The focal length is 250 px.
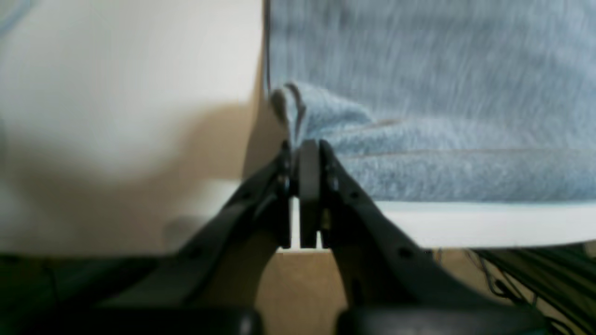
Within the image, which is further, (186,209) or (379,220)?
(186,209)

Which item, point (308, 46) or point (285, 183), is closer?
point (285, 183)

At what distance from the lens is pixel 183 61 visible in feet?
0.64

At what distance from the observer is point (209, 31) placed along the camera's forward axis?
0.19 m

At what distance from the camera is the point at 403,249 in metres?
0.07

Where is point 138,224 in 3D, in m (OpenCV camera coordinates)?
(-0.137, 0.046, 0.210)

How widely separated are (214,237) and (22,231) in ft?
0.85

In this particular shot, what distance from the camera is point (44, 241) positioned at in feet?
0.69

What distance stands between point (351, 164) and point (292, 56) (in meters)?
0.09

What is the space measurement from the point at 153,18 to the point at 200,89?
6.3 centimetres

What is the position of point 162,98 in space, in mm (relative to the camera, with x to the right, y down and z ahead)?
(-110, -56, 198)

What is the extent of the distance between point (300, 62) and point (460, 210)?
0.558 feet

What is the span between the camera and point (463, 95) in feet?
0.62

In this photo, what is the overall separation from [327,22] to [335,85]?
4.9cm

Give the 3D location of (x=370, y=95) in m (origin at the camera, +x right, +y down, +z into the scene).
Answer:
(0.049, -0.055, 0.185)

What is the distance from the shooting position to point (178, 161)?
0.20 metres

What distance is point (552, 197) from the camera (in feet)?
0.63

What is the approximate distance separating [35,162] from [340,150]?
24.6 centimetres

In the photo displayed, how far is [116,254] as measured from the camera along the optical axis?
21.1cm

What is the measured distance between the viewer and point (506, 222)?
0.656ft

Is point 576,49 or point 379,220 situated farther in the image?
point 576,49
